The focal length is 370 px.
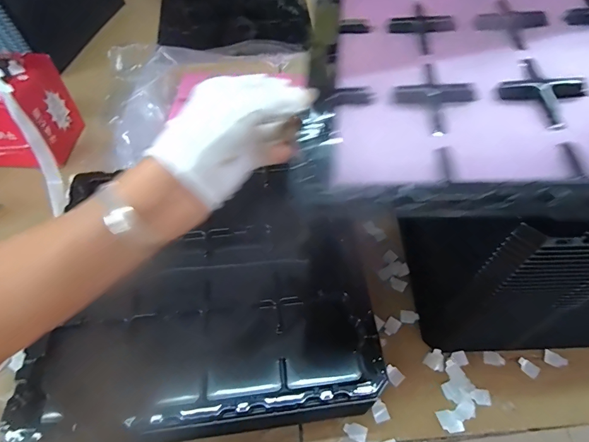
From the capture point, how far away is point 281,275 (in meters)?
0.423

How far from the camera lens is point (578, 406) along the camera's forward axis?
16.58 inches

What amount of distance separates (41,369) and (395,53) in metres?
0.455

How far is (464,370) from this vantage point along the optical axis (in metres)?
0.462

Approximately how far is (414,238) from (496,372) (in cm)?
20.4

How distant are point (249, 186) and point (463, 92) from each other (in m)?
0.280

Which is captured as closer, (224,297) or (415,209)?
(415,209)

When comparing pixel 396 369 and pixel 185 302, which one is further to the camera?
pixel 396 369

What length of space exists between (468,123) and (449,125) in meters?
0.014

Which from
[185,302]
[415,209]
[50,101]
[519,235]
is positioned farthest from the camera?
[50,101]

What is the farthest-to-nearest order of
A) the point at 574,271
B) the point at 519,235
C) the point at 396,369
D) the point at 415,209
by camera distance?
the point at 396,369 > the point at 574,271 > the point at 519,235 > the point at 415,209

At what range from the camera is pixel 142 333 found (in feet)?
1.308

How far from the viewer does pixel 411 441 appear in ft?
1.378

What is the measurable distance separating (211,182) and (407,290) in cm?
36.3

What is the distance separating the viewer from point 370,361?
37.1cm

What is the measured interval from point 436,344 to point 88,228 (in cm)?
41.5

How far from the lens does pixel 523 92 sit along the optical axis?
276mm

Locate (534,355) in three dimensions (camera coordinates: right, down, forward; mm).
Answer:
(309, 174, 458)

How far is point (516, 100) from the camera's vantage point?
0.276 meters

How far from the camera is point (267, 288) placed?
1.370 ft

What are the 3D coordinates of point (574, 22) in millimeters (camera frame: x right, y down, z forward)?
(250, -177, 323)

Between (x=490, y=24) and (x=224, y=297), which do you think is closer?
(x=490, y=24)

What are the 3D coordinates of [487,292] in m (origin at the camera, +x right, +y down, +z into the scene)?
(0.176, 0.065, 0.328)
